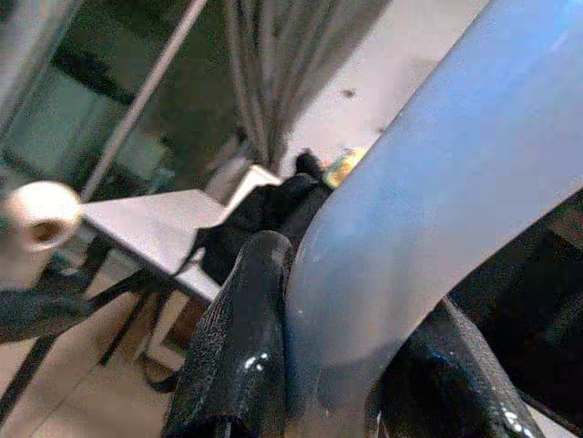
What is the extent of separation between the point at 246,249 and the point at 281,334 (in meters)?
0.03

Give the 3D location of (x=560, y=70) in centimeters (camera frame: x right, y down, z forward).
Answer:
(4.3, -2.3, 5.9)

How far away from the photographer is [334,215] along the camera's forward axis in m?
0.06

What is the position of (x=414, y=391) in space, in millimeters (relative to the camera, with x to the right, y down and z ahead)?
(20, 28, 59)

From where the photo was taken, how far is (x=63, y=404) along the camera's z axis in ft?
2.97

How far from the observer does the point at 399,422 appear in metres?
0.06

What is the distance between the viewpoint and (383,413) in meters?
0.07

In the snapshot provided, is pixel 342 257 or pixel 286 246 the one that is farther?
pixel 286 246

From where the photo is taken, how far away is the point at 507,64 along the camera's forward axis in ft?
0.20

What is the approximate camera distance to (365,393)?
0.208ft

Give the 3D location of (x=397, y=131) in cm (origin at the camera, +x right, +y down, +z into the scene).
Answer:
(1.8, -1.4, 6.1)

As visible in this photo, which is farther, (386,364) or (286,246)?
(286,246)

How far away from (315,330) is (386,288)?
0.01 metres

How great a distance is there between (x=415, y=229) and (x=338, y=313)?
0.02m

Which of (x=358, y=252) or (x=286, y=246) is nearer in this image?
(x=358, y=252)

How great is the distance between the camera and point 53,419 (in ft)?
2.84

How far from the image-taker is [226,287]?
71 mm

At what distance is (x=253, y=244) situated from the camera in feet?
0.28

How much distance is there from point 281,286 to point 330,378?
0.02 meters
